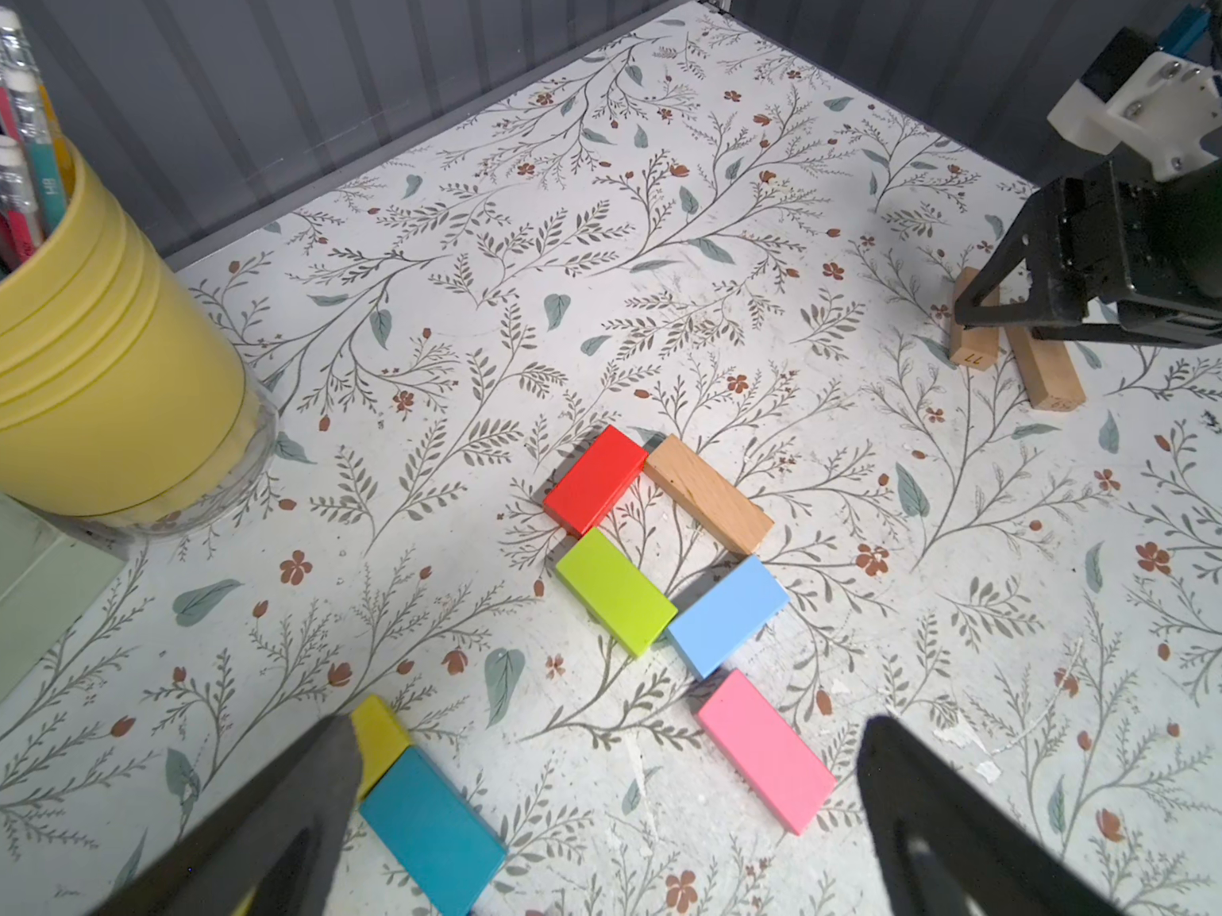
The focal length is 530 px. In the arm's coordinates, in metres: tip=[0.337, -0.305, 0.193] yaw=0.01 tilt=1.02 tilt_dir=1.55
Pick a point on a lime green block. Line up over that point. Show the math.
Lime green block: at (598, 573)
Going straight down, the gripper lands at: (588, 767)
Offset right in the picture ≈ 0.003 m
Offset up in the picture ≈ 0.081 m
Picture right, in the arm's axes = (cos(yaw), sin(yaw)) = (cos(0.01), sin(0.01)) = (1.000, 0.010)
Picture up, in the arm's axes = (-sin(yaw), cos(yaw)) = (-0.010, 1.000)
Move = offset right × picture right + offset up × picture up = 0.003 × (1.000, 0.010) + 0.081 × (-0.010, 1.000) = (0.002, 0.081) m
Target = tip + move = (0.337, -0.305) + (0.002, 0.081) = (0.339, -0.224) m
Length of the move = √(0.002² + 0.081²) = 0.081 m
Already lined up (within 0.02 m)? 0.081 ≥ 0.02, so no
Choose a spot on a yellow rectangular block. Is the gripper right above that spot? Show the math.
Yellow rectangular block: at (380, 735)
Going straight down, the gripper lands at: (588, 767)
Offset right in the picture ≈ -0.094 m
Offset up in the picture ≈ 0.012 m
Picture right, in the arm's axes = (cos(yaw), sin(yaw)) = (cos(0.01), sin(0.01)) = (1.000, 0.010)
Picture up, in the arm's axes = (-sin(yaw), cos(yaw)) = (-0.010, 1.000)
Move = offset right × picture right + offset up × picture up = -0.094 × (1.000, 0.010) + 0.012 × (-0.010, 1.000) = (-0.094, 0.011) m
Target = tip + move = (0.337, -0.305) + (-0.094, 0.011) = (0.243, -0.294) m
Length of the move = √((-0.094)² + 0.011²) = 0.095 m
Lined up (within 0.02 m)? 0.095 ≥ 0.02, so no
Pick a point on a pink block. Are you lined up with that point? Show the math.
Pink block: at (745, 725)
Going straight down, the gripper lands at: (588, 767)
Offset right in the picture ≈ 0.071 m
Offset up in the picture ≈ 0.015 m
Picture right, in the arm's axes = (cos(yaw), sin(yaw)) = (cos(0.01), sin(0.01)) = (1.000, 0.010)
Picture up, in the arm's axes = (-sin(yaw), cos(yaw)) = (-0.010, 1.000)
Move = offset right × picture right + offset up × picture up = 0.071 × (1.000, 0.010) + 0.015 × (-0.010, 1.000) = (0.071, 0.016) m
Target = tip + move = (0.337, -0.305) + (0.071, 0.016) = (0.408, -0.289) m
Length of the move = √(0.071² + 0.016²) = 0.073 m
Lined up (within 0.02 m)? 0.073 ≥ 0.02, so no
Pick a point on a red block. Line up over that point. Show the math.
Red block: at (608, 467)
Going straight down, the gripper lands at: (588, 767)
Offset right in the picture ≈ 0.008 m
Offset up in the picture ≈ 0.138 m
Picture right, in the arm's axes = (cos(yaw), sin(yaw)) = (cos(0.01), sin(0.01)) = (1.000, 0.010)
Picture up, in the arm's axes = (-sin(yaw), cos(yaw)) = (-0.010, 1.000)
Move = offset right × picture right + offset up × picture up = 0.008 × (1.000, 0.010) + 0.138 × (-0.010, 1.000) = (0.007, 0.138) m
Target = tip + move = (0.337, -0.305) + (0.007, 0.138) = (0.344, -0.167) m
Length of the move = √(0.007² + 0.138²) = 0.138 m
Already lined up (within 0.02 m)? 0.138 ≥ 0.02, so no
